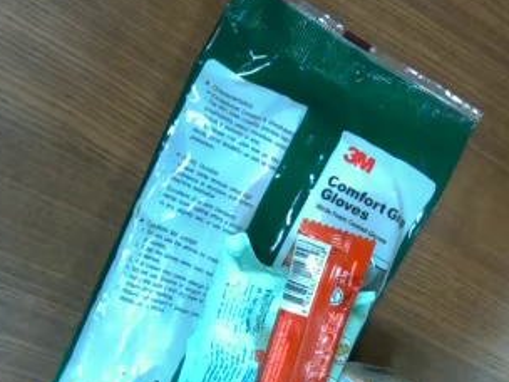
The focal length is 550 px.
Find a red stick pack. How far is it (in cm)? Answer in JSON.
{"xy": [332, 252], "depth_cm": 23.0}
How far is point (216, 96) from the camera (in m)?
0.243
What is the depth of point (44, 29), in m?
0.235
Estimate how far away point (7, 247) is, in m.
0.243
